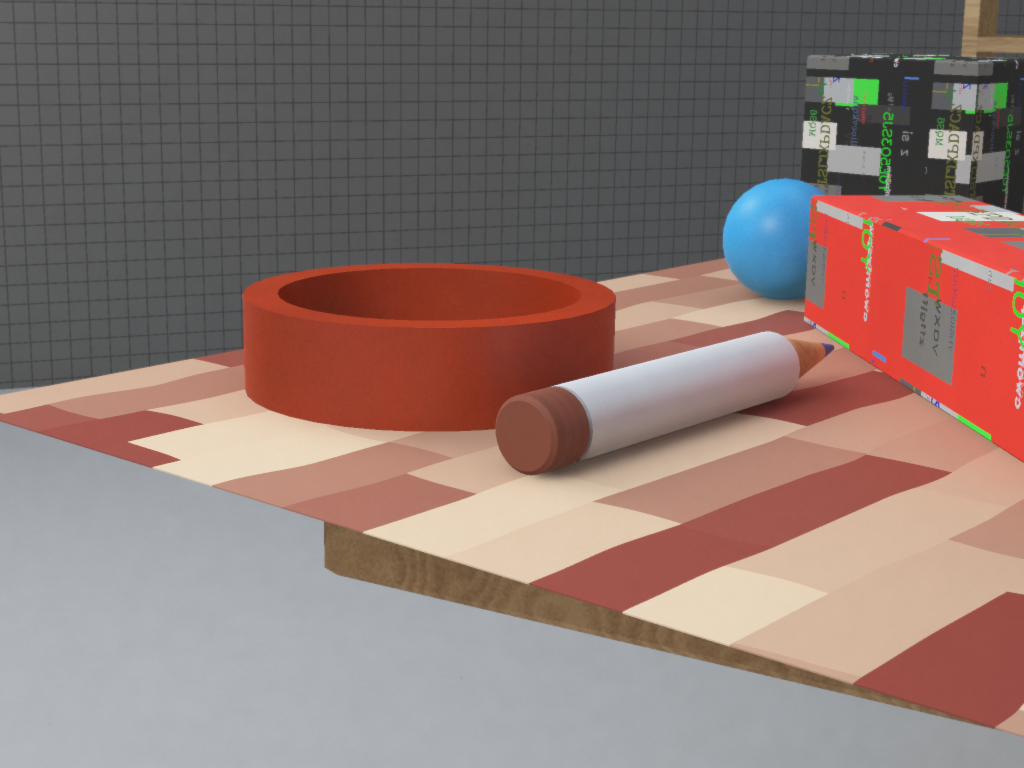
Of the spot at [919, 282] and the ball seen at [771, 238], the more remote from the camera is the ball seen at [771, 238].
From where the picture was taken, the box seen at [915, 126] is about 63.2 centimeters away.
Ranking the spot at [205, 35] and the marker seen at [649, 399] by depth, the farther comes out as the spot at [205, 35].
Straight-line distance, the box seen at [915, 126] to the spot at [99, 281]: 260.4 centimeters.
